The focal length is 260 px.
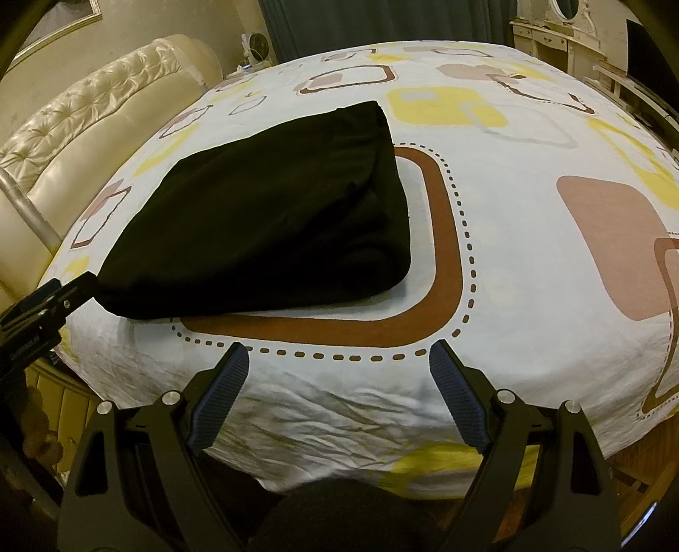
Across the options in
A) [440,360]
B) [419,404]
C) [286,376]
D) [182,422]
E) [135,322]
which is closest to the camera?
[182,422]

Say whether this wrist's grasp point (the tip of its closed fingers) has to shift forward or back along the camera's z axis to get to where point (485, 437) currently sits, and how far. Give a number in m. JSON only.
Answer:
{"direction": "back", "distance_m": 0.071}

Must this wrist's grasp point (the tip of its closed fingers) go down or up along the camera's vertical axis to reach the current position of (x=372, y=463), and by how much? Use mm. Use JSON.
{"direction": "down", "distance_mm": 94}

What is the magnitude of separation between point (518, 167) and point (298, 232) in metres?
0.244

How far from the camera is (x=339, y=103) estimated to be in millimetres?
403

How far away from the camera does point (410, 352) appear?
0.142m

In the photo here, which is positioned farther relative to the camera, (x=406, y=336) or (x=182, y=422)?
(x=406, y=336)

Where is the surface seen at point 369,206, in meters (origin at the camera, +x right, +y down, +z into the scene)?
(0.016, -0.038, 0.140)

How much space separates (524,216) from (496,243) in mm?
48

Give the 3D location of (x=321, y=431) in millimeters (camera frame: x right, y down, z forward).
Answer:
(-13, 102, 150)

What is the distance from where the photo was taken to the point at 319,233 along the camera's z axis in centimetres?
14.3

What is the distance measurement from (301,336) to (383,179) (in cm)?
12.0

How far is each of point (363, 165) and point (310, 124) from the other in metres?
0.088

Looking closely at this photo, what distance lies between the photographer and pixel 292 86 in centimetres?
60.4

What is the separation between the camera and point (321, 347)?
0.515ft

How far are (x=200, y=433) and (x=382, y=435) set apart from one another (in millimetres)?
115

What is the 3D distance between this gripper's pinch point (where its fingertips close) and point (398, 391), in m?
0.043

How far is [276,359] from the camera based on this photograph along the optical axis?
6.25 inches

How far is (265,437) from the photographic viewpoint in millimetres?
165

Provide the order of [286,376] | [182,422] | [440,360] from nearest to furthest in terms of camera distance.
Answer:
[182,422] < [440,360] < [286,376]

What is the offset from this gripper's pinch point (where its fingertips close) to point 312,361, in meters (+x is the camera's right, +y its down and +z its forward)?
(-0.018, 0.016, 0.024)

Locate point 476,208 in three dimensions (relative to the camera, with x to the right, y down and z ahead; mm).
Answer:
(114, -56, 194)

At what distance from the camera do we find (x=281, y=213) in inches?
6.40

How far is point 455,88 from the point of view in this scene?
1.221 ft

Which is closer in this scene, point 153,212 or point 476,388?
point 476,388

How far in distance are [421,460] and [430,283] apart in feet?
0.403
